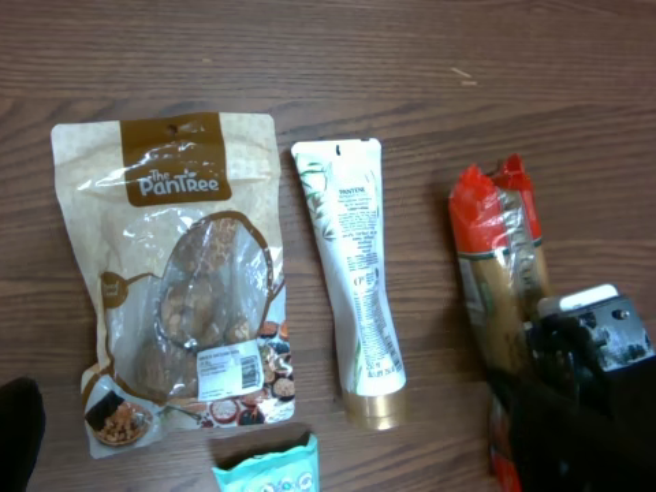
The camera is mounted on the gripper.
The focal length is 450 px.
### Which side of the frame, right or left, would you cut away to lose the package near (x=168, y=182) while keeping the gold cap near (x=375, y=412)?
Left.

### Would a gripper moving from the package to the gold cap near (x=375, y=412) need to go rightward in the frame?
Yes.

